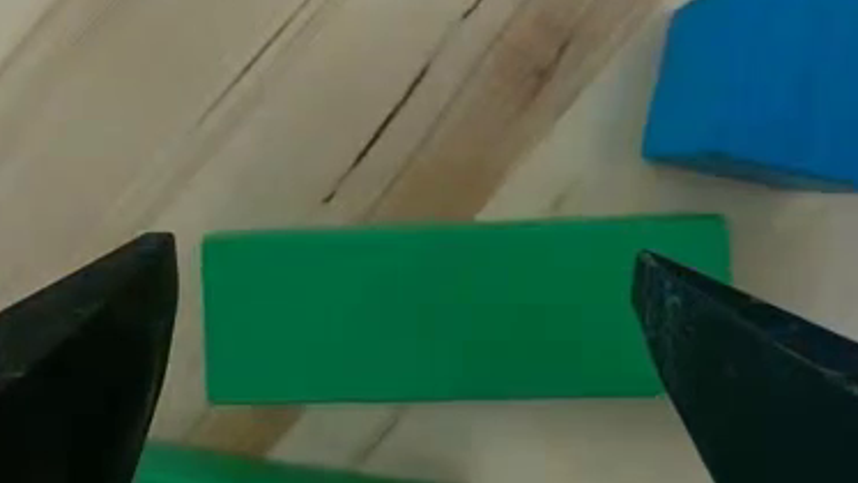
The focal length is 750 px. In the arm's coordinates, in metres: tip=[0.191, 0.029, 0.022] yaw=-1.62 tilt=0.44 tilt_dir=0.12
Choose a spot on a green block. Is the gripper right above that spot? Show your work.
Green block: pixel (429, 311)
Spot straight below the gripper: (398, 256)
Offset right in the picture ≈ 0.004 m
Offset up in the picture ≈ -0.009 m
Picture right, in the arm's axes = (cos(yaw), sin(yaw)) = (cos(-1.62), sin(-1.62)) = (-0.049, -0.999)
Picture up, in the arm's axes = (-sin(yaw), cos(yaw)) = (0.999, -0.049)
Move = offset right * picture right + offset up * picture up = 0.004 * (-0.049, -0.999) + (-0.009) * (0.999, -0.049) = (-0.009, -0.004) m
New position = tip + move = (0.191, 0.029) + (-0.009, -0.004) = (0.182, 0.025) m
Distance to move = sqrt((-0.009)^2 + (-0.004)^2) = 0.010 m
Lined up (within 0.02 m)? 0.010 < 0.02, so yes
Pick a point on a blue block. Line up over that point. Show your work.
Blue block: pixel (801, 51)
Spot straight below the gripper: (398, 256)
Offset right in the picture ≈ 0.059 m
Offset up in the picture ≈ 0.032 m
Picture right, in the arm's axes = (cos(yaw), sin(yaw)) = (cos(-1.62), sin(-1.62)) = (-0.049, -0.999)
Picture up, in the arm's axes = (-sin(yaw), cos(yaw)) = (0.999, -0.049)
Move = offset right * picture right + offset up * picture up = 0.059 * (-0.049, -0.999) + 0.032 * (0.999, -0.049) = (0.029, -0.061) m
New position = tip + move = (0.191, 0.029) + (0.029, -0.061) = (0.220, -0.032) m
Distance to move = sqrt(0.029^2 + (-0.061)^2) = 0.068 m
Lined up already (within 0.02 m)? 0.068 >= 0.02, so no
